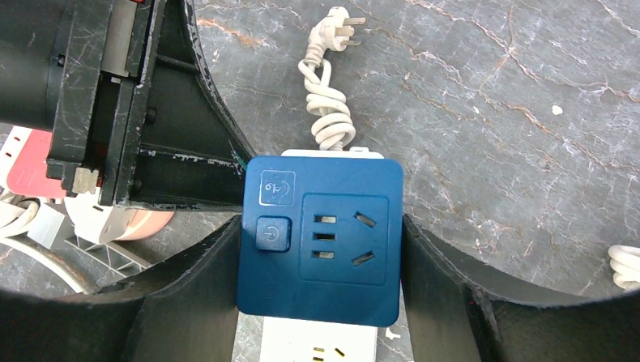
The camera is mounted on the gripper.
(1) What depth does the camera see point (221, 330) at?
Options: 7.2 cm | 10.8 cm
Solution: 10.8 cm
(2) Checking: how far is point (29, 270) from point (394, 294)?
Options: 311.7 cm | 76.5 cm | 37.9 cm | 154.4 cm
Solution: 37.9 cm
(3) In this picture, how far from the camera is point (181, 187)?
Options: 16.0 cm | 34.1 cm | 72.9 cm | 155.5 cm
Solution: 16.0 cm
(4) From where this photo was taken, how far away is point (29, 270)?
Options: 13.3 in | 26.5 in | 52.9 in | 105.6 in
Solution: 13.3 in
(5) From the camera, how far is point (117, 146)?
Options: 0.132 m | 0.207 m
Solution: 0.132 m
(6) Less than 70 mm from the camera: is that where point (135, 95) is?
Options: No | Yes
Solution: No
